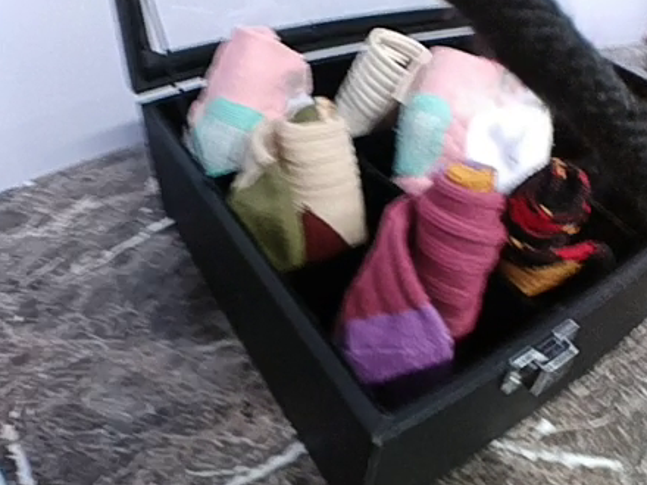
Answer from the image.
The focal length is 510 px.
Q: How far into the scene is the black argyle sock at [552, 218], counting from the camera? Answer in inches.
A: 6.6
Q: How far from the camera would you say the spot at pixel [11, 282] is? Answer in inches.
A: 10.7
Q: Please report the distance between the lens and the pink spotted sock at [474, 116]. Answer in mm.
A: 233
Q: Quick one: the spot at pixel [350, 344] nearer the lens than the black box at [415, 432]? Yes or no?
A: no
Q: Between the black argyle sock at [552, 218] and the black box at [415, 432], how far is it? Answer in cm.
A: 9.1
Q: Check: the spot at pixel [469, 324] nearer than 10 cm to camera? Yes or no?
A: no
